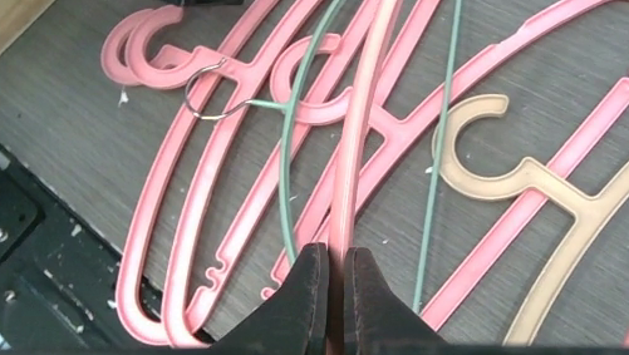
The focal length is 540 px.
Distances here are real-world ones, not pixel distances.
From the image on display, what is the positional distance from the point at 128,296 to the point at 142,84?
18.8 cm

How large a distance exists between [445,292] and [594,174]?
0.430ft

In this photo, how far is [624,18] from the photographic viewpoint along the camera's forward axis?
394mm

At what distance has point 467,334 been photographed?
339mm

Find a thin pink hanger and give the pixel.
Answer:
(379,97)

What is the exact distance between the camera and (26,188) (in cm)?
47.6

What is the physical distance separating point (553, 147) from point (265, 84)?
0.748 ft

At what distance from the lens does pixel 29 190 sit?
0.476 meters

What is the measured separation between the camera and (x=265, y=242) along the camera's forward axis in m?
0.404

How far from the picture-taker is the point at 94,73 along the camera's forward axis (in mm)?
507

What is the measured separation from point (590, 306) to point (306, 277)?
11.24 inches

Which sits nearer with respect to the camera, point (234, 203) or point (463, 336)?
point (463, 336)

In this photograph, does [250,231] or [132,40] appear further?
[132,40]

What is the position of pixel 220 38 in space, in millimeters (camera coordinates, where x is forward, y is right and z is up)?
(484, -82, 122)

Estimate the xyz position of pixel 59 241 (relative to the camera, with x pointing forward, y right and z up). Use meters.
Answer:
(0.450, -0.206, -0.052)

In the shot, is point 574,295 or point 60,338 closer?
point 574,295

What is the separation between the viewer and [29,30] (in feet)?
1.802

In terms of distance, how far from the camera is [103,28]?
0.525 meters
